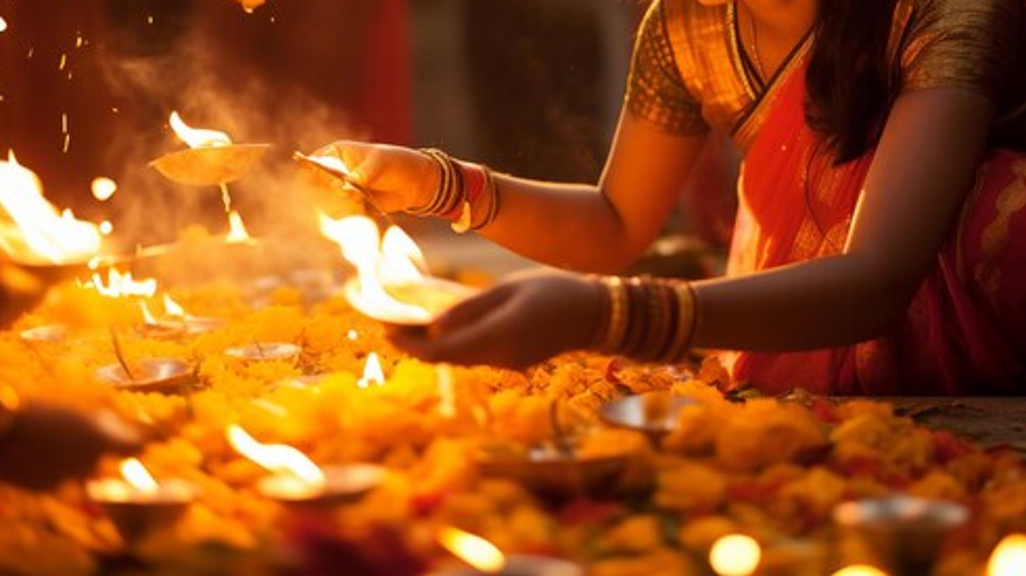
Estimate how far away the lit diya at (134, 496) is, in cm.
181.7
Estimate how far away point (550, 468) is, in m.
2.09
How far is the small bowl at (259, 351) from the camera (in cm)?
313.7
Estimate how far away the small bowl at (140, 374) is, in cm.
281.4
